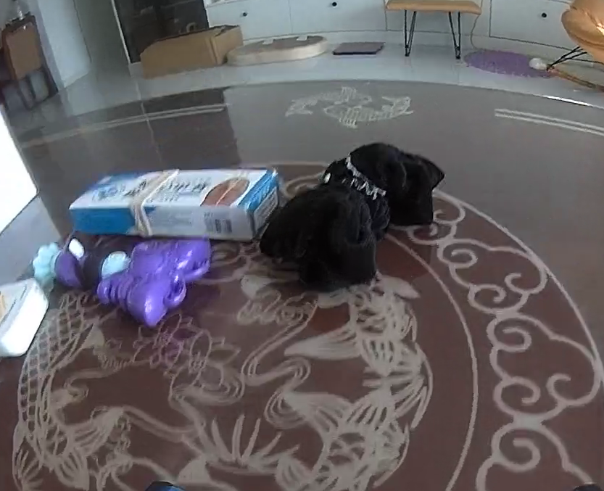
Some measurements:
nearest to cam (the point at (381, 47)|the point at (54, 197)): point at (54, 197)
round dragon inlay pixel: (264, 411)
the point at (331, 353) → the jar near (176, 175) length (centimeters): not in view
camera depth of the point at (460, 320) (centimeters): 17.9
